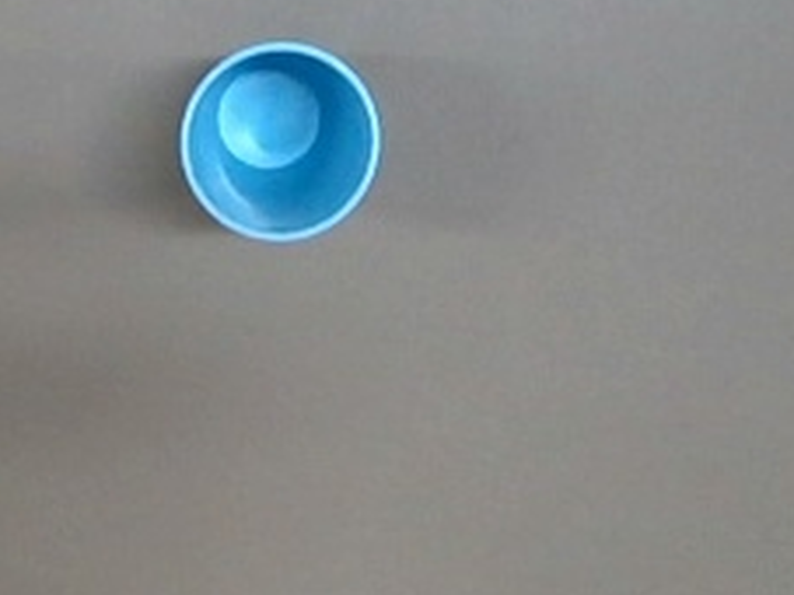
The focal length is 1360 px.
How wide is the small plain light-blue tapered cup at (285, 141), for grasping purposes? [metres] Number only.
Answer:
0.088
